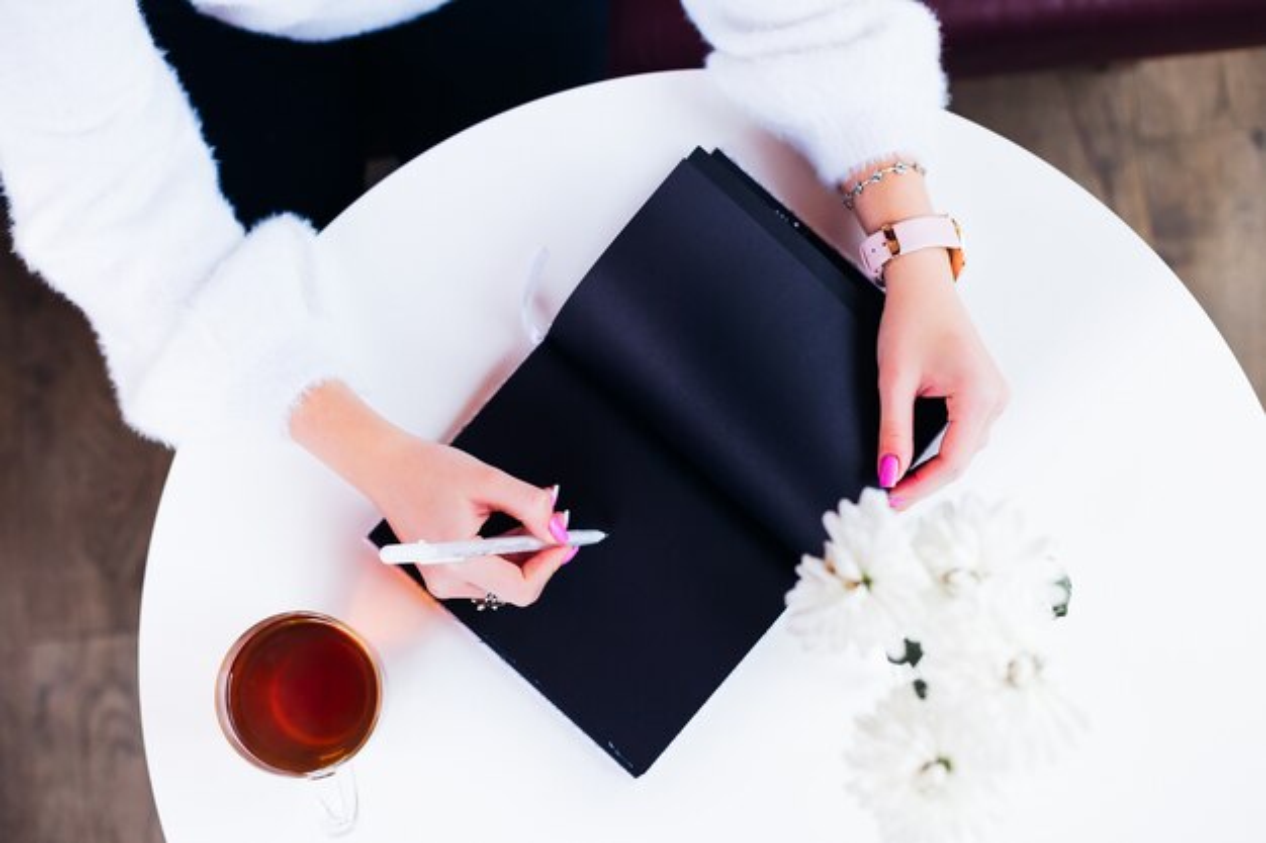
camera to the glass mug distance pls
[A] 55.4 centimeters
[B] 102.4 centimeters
B
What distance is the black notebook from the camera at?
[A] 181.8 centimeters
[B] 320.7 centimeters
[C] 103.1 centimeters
C
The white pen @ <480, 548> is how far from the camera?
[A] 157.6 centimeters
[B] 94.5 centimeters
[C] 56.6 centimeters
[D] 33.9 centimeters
B
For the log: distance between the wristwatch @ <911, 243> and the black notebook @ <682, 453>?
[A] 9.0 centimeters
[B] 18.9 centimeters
B
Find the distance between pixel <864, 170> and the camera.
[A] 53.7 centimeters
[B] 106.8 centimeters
B
